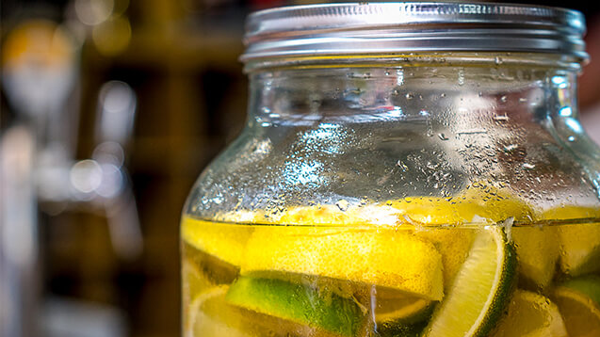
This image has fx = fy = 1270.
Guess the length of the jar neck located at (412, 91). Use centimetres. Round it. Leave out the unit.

11

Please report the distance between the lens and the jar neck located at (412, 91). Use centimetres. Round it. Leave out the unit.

42

